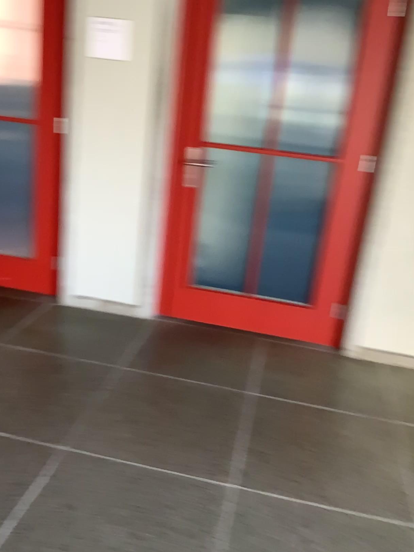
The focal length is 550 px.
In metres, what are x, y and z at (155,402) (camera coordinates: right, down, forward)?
(-0.24, 0.59, 2.56)

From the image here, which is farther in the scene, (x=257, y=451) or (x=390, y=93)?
(x=390, y=93)

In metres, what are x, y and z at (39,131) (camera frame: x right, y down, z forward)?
(-1.01, -0.87, 3.28)

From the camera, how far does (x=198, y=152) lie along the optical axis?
3.16m

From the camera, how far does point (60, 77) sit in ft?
10.5

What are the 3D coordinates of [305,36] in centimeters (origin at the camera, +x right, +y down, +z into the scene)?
(52, -125, 284)

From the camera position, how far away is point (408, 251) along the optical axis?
3.01 m

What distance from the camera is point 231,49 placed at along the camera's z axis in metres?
3.72

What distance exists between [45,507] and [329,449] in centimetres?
119

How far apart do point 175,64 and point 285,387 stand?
1830mm

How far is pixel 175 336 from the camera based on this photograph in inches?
129

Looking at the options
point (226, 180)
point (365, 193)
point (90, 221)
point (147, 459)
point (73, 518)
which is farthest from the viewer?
point (226, 180)

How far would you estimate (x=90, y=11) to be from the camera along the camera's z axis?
2973 mm

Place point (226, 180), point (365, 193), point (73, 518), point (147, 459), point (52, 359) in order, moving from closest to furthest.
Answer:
point (73, 518)
point (147, 459)
point (52, 359)
point (365, 193)
point (226, 180)

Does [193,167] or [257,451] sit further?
[193,167]

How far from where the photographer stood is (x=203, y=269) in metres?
4.26

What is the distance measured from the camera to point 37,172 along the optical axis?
3356mm

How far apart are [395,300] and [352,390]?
1.95 ft

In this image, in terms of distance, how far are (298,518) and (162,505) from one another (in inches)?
19.0

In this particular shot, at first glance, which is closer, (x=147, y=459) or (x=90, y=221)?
(x=147, y=459)

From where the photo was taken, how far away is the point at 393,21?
108 inches

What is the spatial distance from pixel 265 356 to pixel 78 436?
1.23 meters

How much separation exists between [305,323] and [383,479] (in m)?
1.22
